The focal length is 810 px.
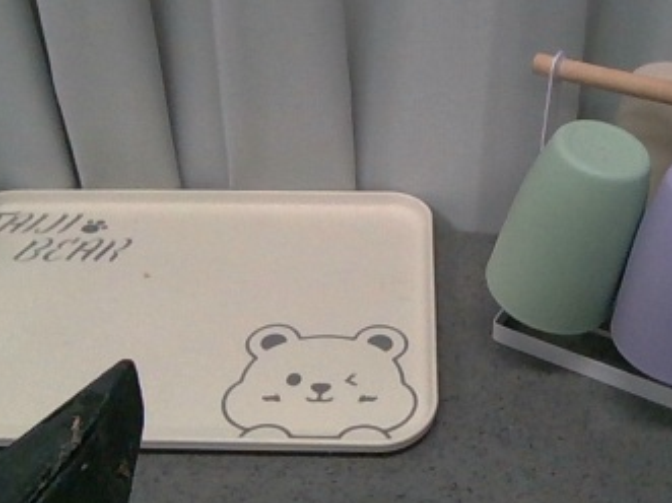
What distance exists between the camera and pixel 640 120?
0.486 metres

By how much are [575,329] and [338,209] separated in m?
0.260

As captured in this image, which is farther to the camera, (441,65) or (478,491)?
(441,65)

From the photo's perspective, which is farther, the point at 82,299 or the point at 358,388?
the point at 82,299

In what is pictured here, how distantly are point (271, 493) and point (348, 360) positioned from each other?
108 mm

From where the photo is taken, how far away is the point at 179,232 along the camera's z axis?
647 mm

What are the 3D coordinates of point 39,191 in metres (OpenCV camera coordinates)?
(-0.245, -0.050, 0.686)

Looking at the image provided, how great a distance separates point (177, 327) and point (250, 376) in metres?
0.073

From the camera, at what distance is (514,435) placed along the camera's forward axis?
46.2 cm

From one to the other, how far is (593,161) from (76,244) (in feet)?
1.343

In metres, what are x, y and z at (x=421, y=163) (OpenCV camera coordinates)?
(0.068, -0.070, 0.634)

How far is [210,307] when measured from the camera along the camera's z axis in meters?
0.569

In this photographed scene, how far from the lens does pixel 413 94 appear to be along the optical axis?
1.970ft

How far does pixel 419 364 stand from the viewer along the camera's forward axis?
1.677 feet

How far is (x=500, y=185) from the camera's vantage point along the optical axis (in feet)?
2.018

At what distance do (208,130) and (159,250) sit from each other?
0.104 meters

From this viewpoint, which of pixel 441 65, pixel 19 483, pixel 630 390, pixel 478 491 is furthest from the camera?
pixel 441 65

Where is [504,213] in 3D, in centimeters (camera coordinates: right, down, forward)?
(13.3, -3.0, 62.9)

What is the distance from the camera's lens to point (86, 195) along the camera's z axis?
678mm

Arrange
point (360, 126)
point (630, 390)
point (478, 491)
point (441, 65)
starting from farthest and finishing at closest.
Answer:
point (360, 126), point (441, 65), point (630, 390), point (478, 491)

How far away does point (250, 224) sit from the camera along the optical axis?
0.652m

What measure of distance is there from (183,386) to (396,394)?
130 millimetres

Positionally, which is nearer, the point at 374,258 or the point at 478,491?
the point at 478,491
